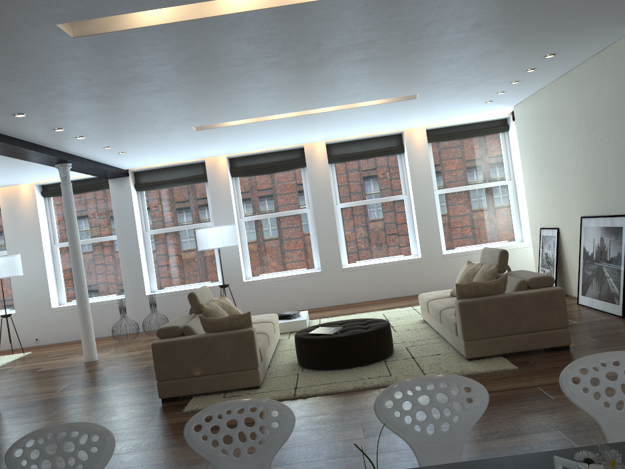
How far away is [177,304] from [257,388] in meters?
5.60

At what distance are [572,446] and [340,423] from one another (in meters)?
1.62

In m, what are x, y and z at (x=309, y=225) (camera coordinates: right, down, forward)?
(-0.05, -0.17, 11.15)

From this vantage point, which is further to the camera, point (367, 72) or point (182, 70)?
point (367, 72)

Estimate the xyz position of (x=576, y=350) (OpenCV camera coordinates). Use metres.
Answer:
(2.46, 1.08, 5.55)

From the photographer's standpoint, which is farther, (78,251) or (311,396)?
(78,251)

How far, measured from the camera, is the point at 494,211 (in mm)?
11092

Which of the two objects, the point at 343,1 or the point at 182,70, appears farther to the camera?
the point at 182,70

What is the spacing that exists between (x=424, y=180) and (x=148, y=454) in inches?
303

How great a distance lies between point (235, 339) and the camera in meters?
5.62

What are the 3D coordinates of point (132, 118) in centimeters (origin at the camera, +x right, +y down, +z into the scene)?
(-206, -133, 671)

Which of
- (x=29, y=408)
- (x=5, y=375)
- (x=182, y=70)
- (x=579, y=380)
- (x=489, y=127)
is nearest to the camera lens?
(x=579, y=380)

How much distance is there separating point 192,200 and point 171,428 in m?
6.87

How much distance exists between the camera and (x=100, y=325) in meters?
10.9

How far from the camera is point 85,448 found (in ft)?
7.35

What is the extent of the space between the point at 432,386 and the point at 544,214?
198 inches

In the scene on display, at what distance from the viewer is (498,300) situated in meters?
5.57

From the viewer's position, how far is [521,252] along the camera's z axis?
35.3ft

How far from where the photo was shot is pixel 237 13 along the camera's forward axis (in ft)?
13.3

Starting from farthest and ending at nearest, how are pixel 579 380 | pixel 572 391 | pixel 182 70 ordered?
pixel 182 70 > pixel 579 380 > pixel 572 391

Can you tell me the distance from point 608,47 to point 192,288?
25.4 feet

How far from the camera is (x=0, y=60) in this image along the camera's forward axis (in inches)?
169

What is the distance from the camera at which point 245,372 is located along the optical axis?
562 centimetres
